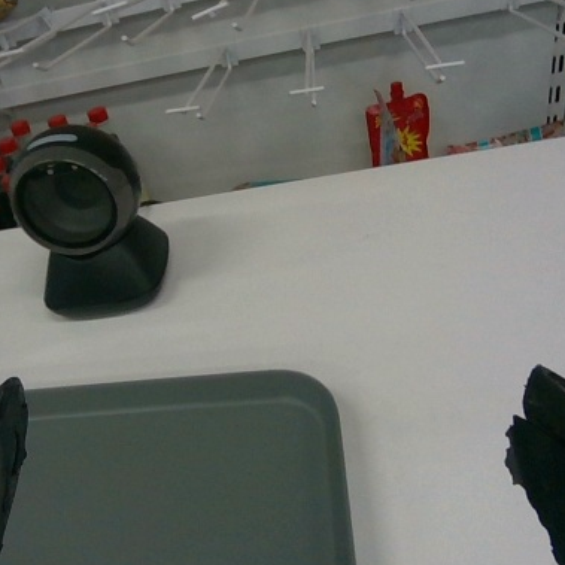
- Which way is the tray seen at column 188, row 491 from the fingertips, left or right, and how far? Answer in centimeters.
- left 2.5 cm
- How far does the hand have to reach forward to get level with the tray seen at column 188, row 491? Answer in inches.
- 5.2 in
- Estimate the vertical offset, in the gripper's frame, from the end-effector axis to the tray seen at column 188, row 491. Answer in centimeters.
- down 19.7 cm
